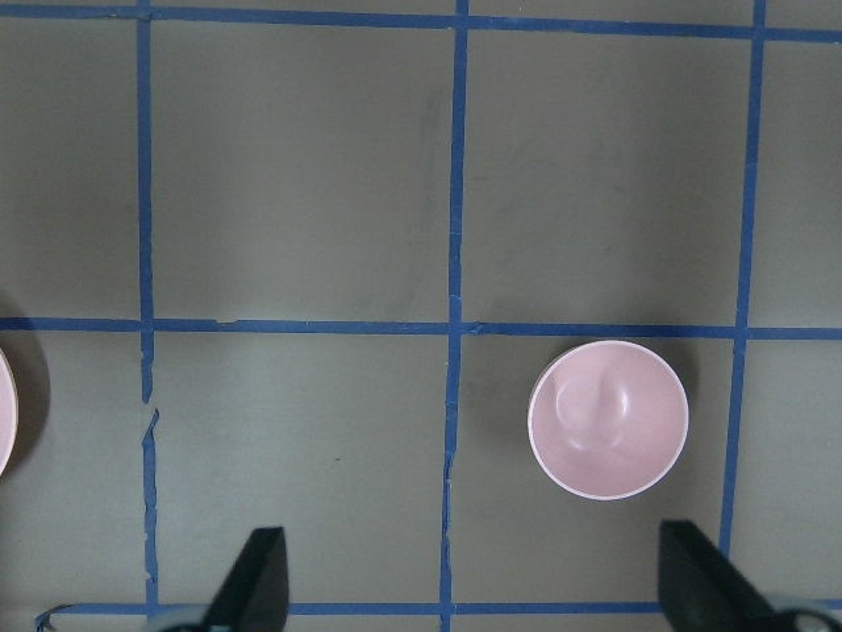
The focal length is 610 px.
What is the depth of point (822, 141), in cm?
48.6
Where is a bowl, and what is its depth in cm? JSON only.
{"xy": [609, 414], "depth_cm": 49.9}
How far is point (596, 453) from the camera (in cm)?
49.4
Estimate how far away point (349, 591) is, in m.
0.51
